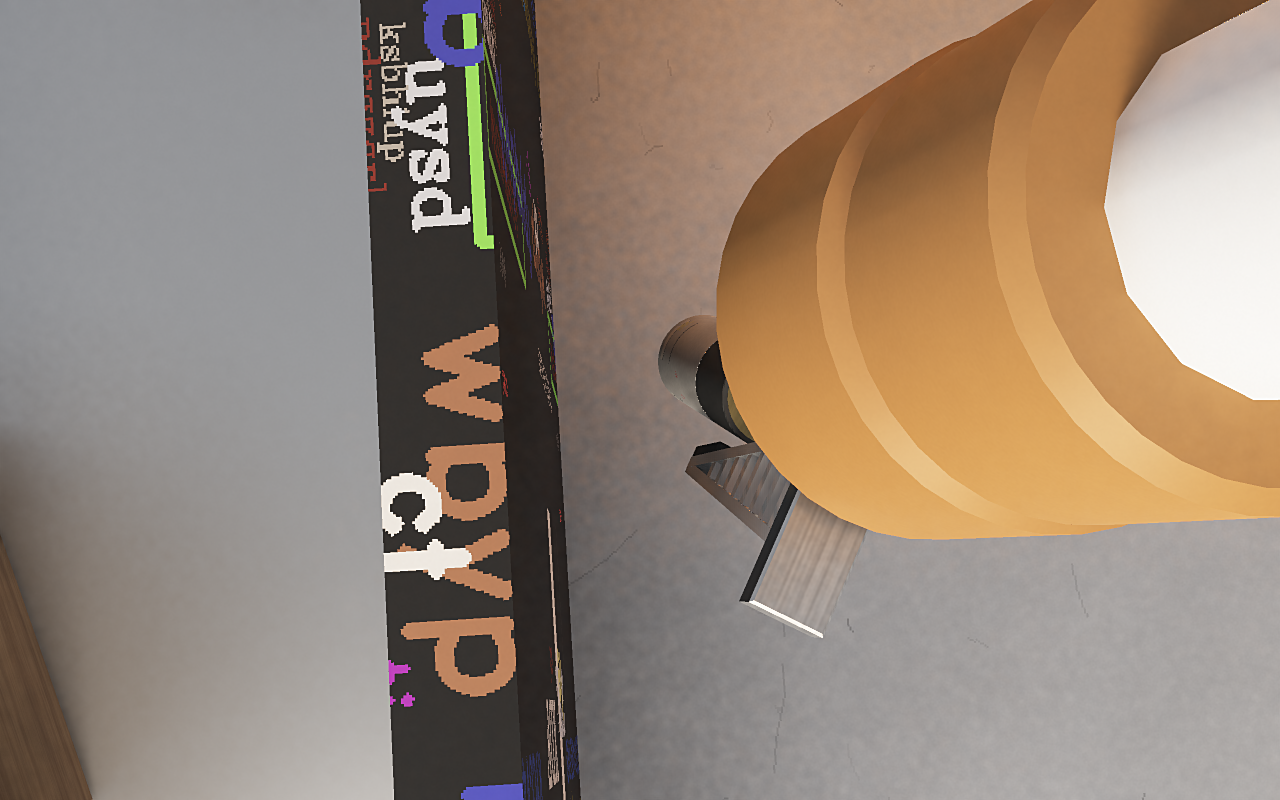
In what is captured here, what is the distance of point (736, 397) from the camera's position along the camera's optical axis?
0.963 feet

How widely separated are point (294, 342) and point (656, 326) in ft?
3.090

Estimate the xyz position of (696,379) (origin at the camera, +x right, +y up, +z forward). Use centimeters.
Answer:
(1.1, 0.4, 38.7)

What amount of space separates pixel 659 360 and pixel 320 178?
3.651 ft

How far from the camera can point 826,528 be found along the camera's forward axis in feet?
0.991

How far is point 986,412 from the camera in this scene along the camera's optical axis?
0.223 meters

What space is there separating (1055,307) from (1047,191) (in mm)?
13

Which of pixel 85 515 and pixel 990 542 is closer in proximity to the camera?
pixel 990 542

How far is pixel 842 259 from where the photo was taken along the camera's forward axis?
0.826 feet

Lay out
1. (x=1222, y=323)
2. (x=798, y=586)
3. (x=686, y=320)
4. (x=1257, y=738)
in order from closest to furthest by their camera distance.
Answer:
(x=1222, y=323)
(x=798, y=586)
(x=686, y=320)
(x=1257, y=738)

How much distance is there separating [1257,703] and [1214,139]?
40.8 cm

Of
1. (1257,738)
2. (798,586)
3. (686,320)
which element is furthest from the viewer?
(1257,738)

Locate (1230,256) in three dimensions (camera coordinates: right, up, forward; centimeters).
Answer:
(5.8, 1.4, 18.7)

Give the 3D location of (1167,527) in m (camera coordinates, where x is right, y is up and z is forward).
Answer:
(0.157, -0.038, 0.567)

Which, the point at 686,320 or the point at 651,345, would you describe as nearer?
the point at 686,320

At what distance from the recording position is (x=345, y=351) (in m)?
1.476

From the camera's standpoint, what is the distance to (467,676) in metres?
0.298

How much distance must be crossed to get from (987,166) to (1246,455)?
43mm

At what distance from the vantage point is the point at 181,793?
1423mm

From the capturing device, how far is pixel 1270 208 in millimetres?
179

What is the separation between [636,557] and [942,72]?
342 millimetres

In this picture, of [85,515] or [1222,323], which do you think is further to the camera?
[85,515]

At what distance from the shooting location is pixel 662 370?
425 mm
